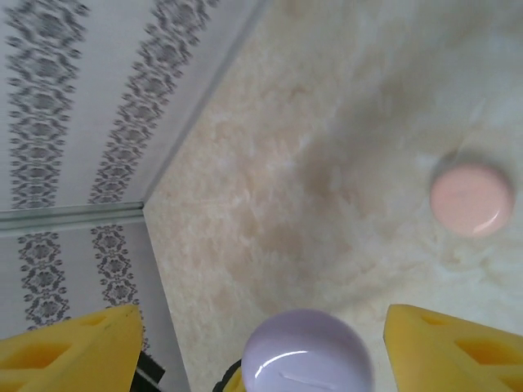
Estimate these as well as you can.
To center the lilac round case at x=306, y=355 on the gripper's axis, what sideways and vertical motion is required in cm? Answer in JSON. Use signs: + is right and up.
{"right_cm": 1.5, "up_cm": -2.5}
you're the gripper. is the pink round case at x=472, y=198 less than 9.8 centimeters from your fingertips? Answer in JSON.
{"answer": false}
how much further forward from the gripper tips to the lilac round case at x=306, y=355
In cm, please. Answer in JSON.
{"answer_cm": 0.8}
